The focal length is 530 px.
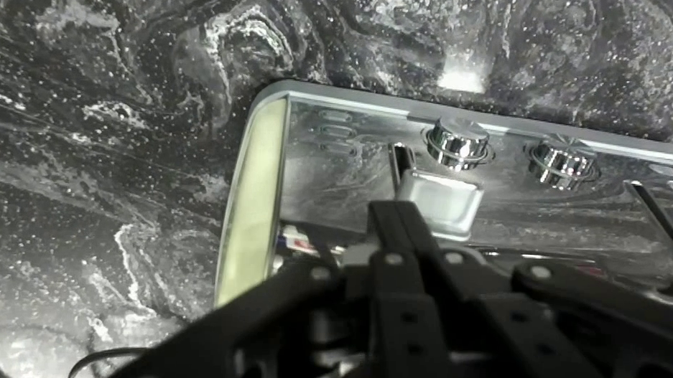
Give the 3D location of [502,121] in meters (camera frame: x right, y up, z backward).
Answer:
(0.096, 0.039, -0.315)

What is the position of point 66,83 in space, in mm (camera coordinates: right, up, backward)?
(-163, 64, -306)

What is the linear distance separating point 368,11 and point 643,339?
0.231 meters

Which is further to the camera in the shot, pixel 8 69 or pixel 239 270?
pixel 8 69

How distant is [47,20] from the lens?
0.939 ft

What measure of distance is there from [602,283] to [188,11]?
249 mm

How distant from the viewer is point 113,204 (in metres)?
0.352

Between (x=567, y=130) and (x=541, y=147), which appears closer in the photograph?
(x=541, y=147)

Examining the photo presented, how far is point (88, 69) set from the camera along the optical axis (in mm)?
302

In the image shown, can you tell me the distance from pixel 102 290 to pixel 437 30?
30.3 centimetres

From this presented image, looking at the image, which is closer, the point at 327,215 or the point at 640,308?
the point at 640,308

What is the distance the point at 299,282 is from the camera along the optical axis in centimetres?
11.6

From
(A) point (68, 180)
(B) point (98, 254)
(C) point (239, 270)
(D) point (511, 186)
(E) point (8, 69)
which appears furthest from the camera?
(B) point (98, 254)

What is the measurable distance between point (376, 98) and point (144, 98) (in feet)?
0.459

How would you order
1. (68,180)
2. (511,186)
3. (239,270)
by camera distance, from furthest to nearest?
1. (68,180)
2. (511,186)
3. (239,270)

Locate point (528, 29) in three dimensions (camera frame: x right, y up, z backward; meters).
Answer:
(0.108, 0.090, -0.305)

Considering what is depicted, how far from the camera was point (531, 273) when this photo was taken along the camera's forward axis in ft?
0.406

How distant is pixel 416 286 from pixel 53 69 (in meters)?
0.278

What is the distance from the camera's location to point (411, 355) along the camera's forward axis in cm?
8.9

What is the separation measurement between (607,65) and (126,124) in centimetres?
29.1

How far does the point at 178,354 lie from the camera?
9.2 centimetres

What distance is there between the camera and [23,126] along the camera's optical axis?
31.9 centimetres

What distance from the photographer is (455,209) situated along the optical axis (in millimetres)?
197
